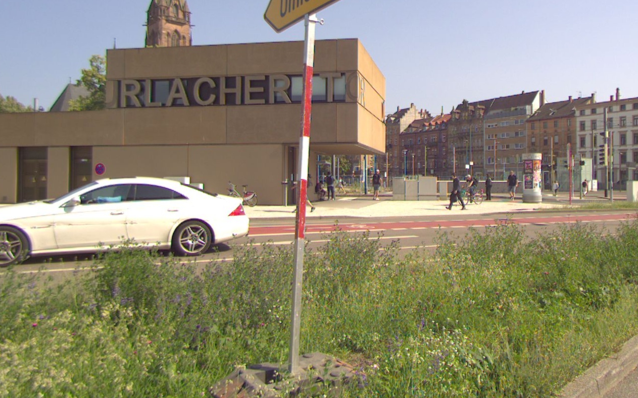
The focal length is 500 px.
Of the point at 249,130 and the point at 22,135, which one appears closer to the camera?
the point at 249,130

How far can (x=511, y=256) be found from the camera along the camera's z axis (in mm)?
7183

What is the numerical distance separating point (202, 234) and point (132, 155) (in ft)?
58.5

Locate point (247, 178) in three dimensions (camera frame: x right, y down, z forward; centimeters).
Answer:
(-331, -97, 2418)

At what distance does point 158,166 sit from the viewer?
83.4ft

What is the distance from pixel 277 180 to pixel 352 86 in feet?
18.1

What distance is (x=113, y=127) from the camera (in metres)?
26.0

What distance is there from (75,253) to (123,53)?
747 inches

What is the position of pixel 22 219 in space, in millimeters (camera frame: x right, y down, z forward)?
(-4690, 284, 8630)

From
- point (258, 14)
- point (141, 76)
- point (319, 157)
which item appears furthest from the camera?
point (319, 157)

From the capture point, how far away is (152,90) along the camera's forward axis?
95.3 ft

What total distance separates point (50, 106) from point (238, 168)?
10.6m

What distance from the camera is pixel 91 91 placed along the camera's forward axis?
254 ft

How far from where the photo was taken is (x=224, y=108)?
24360mm

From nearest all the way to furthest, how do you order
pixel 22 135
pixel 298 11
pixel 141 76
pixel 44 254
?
pixel 298 11 < pixel 44 254 < pixel 141 76 < pixel 22 135

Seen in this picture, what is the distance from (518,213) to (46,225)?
15.6 m

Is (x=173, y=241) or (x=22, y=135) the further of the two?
(x=22, y=135)

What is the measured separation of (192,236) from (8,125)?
2284 cm

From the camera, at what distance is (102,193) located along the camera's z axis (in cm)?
914

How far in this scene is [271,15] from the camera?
10.1ft

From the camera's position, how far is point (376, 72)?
28808mm

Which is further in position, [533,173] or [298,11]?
[533,173]

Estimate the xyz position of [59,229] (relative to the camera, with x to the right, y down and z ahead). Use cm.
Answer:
(-422, 46, 882)
